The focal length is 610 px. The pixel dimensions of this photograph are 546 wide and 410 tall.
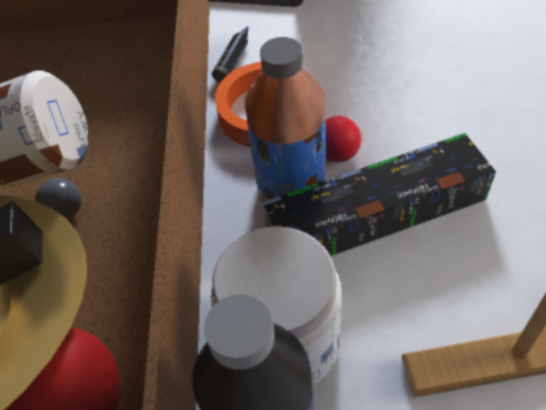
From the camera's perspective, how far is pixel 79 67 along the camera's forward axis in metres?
0.672

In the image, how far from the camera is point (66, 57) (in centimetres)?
68.5

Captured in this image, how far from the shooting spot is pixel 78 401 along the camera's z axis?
353 mm

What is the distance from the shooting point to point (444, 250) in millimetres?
504

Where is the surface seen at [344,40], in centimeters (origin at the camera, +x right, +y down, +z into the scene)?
(7.9, -18.2, 67.1)

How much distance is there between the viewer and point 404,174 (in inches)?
19.78

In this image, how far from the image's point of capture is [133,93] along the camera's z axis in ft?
2.099

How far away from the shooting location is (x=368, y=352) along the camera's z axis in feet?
1.496

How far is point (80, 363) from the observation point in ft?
1.190

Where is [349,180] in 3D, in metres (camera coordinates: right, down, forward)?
(0.063, -0.020, 0.502)

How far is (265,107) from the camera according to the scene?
44.5 cm
